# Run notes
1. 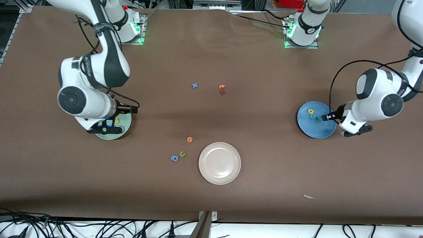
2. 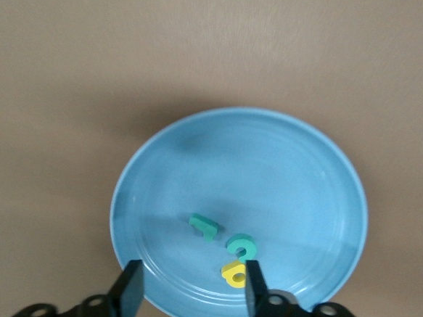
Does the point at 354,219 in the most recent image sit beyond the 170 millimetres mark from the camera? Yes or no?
yes
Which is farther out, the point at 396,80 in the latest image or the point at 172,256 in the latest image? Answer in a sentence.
Between the point at 396,80 in the latest image and the point at 172,256 in the latest image, the more distant from the lens is the point at 172,256 in the latest image.
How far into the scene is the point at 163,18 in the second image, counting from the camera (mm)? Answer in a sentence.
The depth at the point at 163,18 in the second image is 197 millimetres.
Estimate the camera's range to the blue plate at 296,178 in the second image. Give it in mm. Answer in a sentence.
The camera sees the blue plate at 296,178 in the second image at a depth of 222 millimetres.
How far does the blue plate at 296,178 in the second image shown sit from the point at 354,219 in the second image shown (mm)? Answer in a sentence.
The blue plate at 296,178 in the second image shown lies at a distance from the point at 354,219 in the second image shown of about 54 millimetres.
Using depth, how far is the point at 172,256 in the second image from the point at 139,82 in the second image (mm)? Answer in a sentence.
distance from the point at 172,256 in the second image to the point at 139,82 in the second image is roughly 149 millimetres
